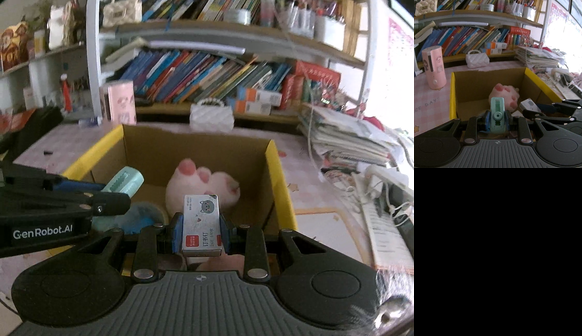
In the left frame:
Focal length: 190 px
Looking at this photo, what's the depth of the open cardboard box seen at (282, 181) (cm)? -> 19.0 cm or so.
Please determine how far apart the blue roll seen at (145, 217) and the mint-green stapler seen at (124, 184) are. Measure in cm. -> Estimated: 10.1 cm.
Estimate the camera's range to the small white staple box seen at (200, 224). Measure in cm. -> Approximately 12.0 cm.
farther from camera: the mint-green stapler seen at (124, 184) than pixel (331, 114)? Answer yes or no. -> no
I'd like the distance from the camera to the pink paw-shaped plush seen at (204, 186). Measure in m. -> It's about 0.254 m away.
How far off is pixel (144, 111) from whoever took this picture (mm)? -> Looks like 616 mm.
